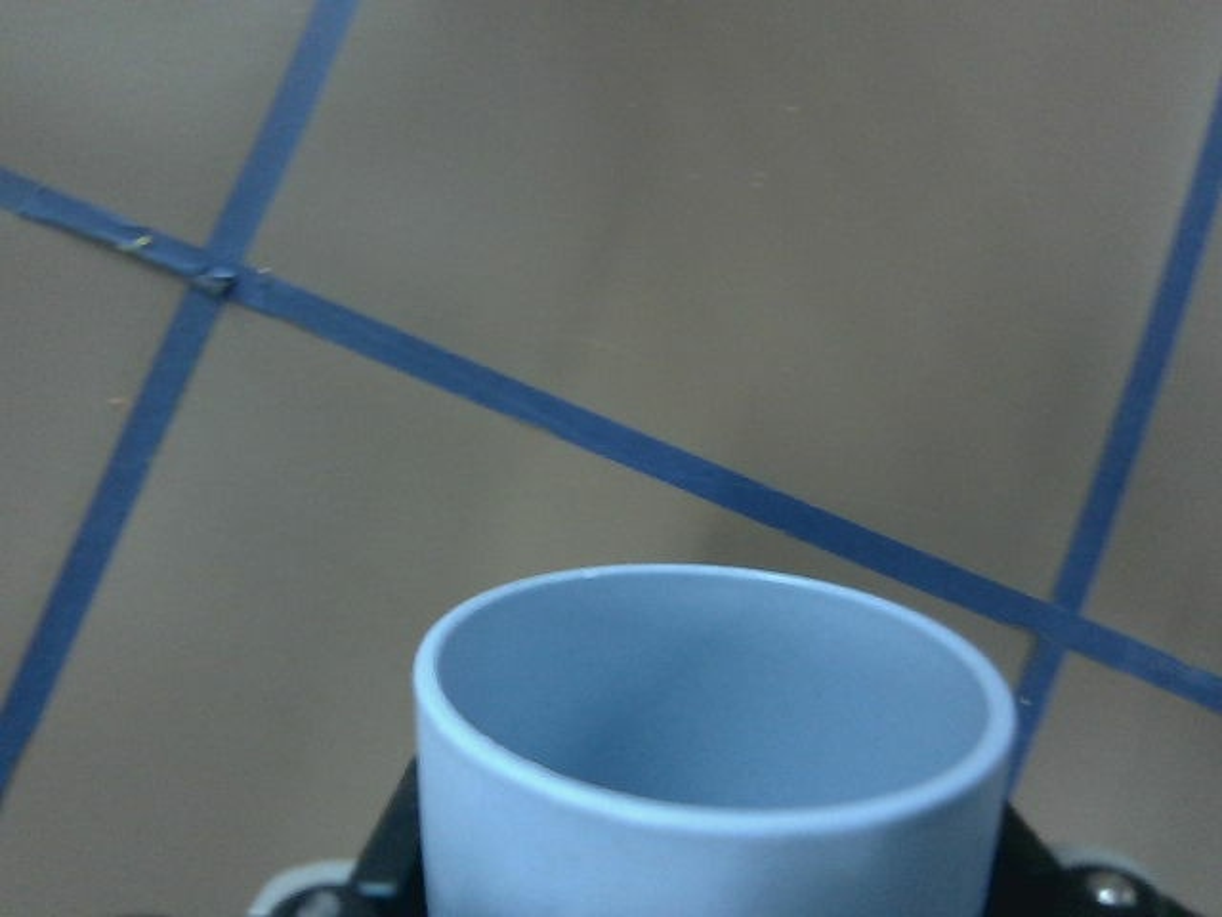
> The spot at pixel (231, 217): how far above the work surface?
Its height is 0.0cm.
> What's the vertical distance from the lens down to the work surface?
The camera is at 23.7cm.
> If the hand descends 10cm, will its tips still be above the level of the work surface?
No.
